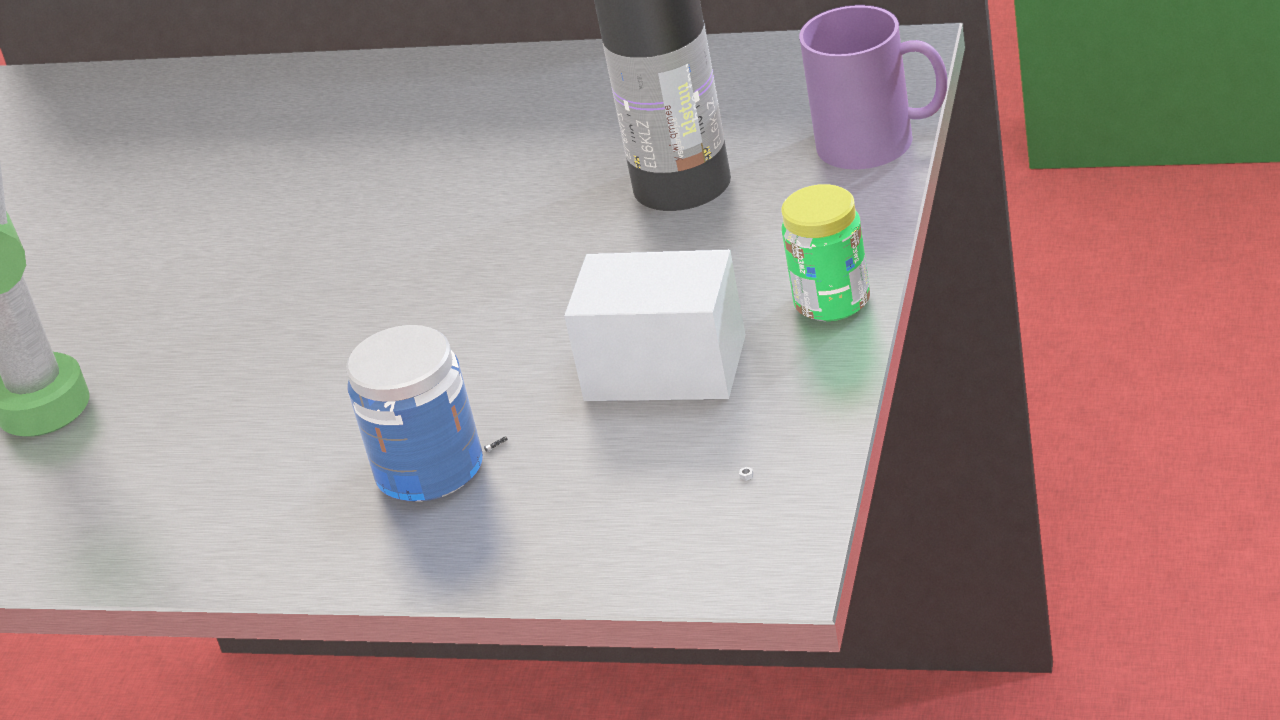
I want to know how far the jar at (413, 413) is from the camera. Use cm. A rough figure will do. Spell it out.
One hundred eighty-six centimetres.
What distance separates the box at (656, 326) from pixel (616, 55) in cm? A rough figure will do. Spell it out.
Thirty centimetres.
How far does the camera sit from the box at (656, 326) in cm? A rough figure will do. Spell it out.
One hundred ninety-two centimetres.
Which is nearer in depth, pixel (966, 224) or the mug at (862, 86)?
The mug at (862, 86).
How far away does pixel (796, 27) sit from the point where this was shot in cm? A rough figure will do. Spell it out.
Two hundred fifty-one centimetres.
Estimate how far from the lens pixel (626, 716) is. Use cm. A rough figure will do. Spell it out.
Three hundred four centimetres.
